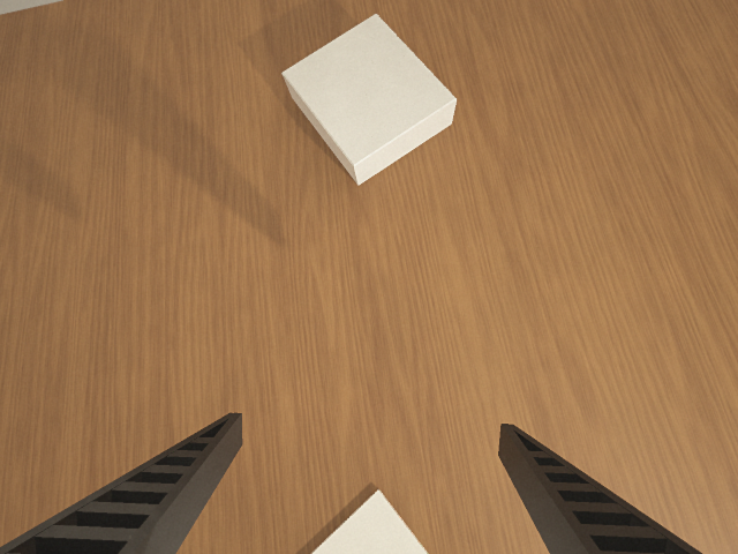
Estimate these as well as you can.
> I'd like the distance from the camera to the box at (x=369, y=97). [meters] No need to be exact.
0.20 m
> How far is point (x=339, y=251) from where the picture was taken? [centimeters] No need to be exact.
21 cm
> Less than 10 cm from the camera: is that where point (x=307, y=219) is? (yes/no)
No
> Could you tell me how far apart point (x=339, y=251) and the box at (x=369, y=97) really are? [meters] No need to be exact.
0.10 m
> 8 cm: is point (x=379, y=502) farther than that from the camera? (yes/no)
Yes
